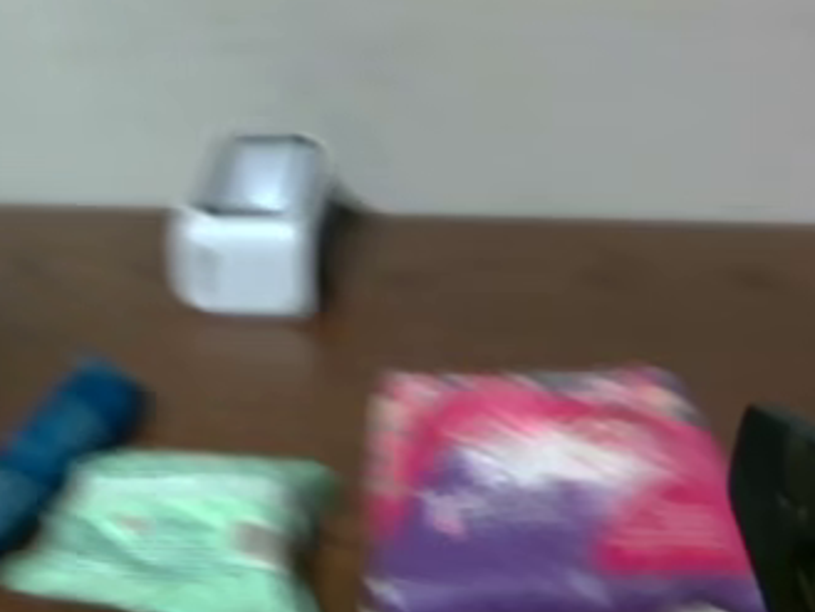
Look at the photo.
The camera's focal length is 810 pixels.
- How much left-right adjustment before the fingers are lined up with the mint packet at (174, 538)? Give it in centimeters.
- The TCP must translate sideways to align with the mint packet at (174, 538), by 5.5 cm to the left.
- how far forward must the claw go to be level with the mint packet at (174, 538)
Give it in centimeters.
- The axial distance from the jaws to the mint packet at (174, 538) is 16.5 cm.
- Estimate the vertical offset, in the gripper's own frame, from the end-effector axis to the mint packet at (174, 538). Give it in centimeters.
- Viewed through the wrist-mounted camera, the mint packet at (174, 538) is displaced vertically from the gripper's boresight by 18.8 cm down.
